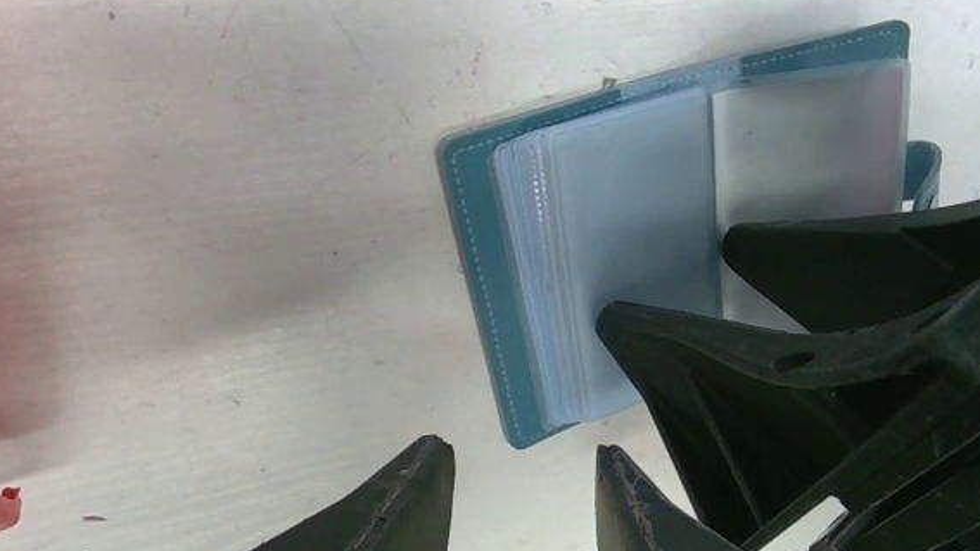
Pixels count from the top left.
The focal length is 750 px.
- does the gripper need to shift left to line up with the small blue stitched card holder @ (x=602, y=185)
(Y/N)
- N.
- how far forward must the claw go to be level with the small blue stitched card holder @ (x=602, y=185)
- 98 mm.
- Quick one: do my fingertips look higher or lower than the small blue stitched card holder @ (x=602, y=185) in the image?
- Lower.
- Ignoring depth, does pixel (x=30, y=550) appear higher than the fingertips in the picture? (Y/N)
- N.
